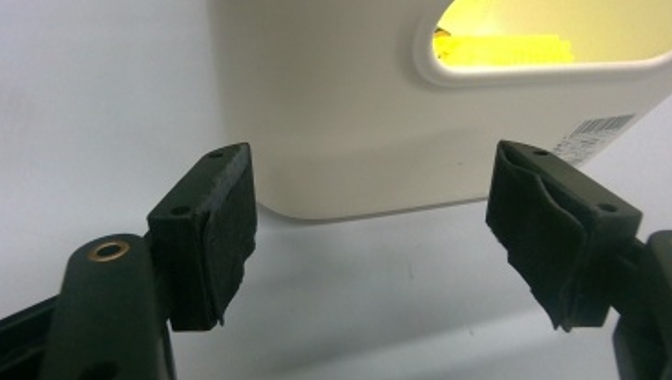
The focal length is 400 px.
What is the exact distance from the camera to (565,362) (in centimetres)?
14.7

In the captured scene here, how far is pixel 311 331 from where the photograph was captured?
0.14m

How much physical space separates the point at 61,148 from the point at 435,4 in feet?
0.53

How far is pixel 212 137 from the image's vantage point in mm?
179

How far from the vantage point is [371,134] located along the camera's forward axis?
110 mm

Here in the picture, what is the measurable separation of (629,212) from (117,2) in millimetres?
253

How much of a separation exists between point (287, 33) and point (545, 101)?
0.08m

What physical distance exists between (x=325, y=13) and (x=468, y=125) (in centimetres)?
5.7

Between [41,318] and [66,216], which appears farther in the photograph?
[66,216]

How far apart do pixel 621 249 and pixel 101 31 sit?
0.781 feet

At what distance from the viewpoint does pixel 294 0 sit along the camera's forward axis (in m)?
0.07

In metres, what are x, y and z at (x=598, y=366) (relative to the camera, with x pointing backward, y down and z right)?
(-0.149, 0.068, 0.101)

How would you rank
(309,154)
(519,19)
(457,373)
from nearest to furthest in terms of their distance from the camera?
(309,154) < (457,373) < (519,19)

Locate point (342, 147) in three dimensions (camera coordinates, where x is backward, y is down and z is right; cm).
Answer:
(-11.3, -1.2, 0.2)

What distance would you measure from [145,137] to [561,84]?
0.522 ft

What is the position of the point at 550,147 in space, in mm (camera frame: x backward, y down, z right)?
(-141, -16, 77)

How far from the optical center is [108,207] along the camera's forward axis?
0.501 feet

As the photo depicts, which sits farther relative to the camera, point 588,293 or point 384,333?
point 384,333

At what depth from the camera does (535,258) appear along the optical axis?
86 millimetres

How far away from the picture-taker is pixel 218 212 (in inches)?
3.19

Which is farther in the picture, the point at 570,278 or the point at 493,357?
the point at 493,357

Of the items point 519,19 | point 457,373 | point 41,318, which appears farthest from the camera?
point 519,19

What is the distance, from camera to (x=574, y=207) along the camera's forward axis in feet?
0.25
